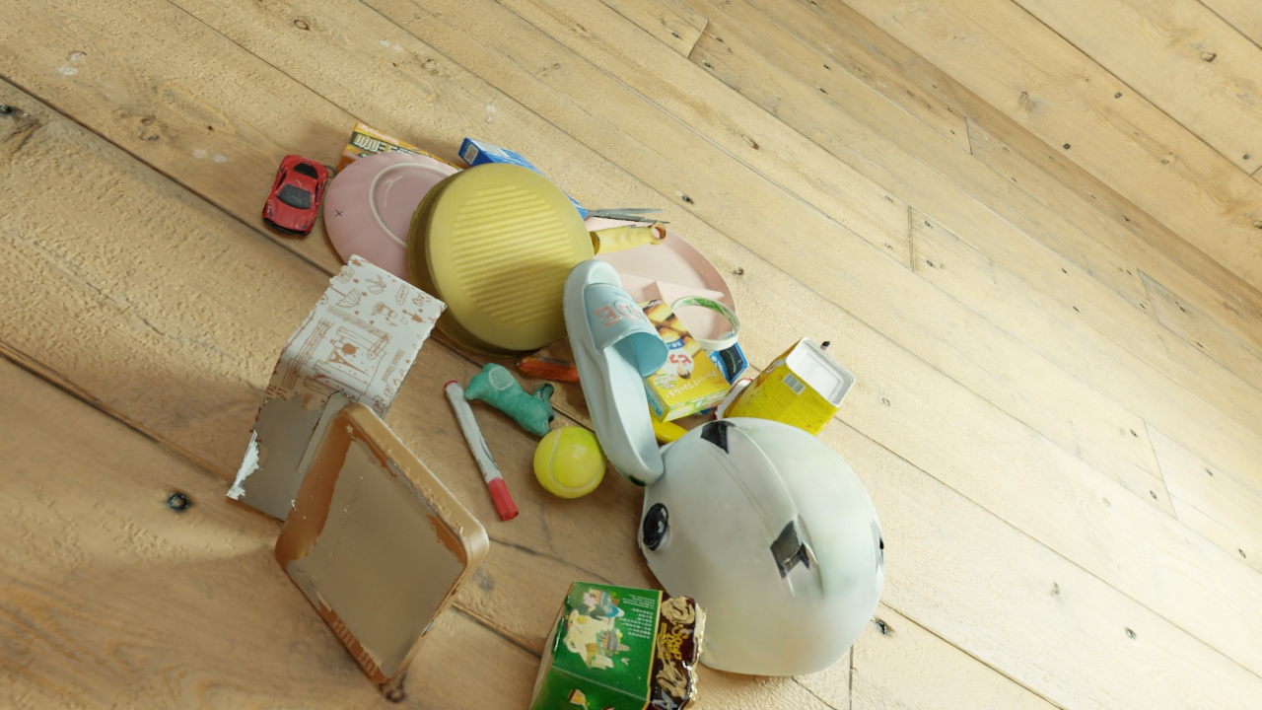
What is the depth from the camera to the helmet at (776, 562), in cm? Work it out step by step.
Edge pixels: (761, 419), (761, 676)
Physical span parallel to the image plane ≈ 23.7 cm
Span in pixels = 676 − 419 = 257 px
Focal length ≈ 900 px
Depth = focal length × physical span / span in pixels = 900 × 23.7 / 257 = 83.0 cm
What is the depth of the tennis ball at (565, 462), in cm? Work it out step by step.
Edge pixels: (569, 425), (569, 499)
Physical span parallel to the image plane ≈ 6.7 cm
Span in pixels = 499 − 425 = 74 px
Depth = focal length × physical span / span in pixels = 900 × 6.7 / 74 = 81.5 cm
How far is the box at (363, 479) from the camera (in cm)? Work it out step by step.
Edge pixels: (352, 256), (390, 684)
Physical span parallel to the image plane ≈ 30.1 cm
Span in pixels = √((390 − 352)² + (684 − 256)²) = 430 px
Depth = focal length × physical span / span in pixels = 900 × 30.1 / 430 = 63.0 cm
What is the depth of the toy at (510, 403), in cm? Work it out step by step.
Edge pixels: (474, 376), (553, 418)
Physical span parallel to the image plane ≈ 8.6 cm
Span in pixels = √((553 − 474)² + (418 − 376)²) = 89 px
Depth = focal length × physical span / span in pixels = 900 × 8.6 / 89 = 87.0 cm
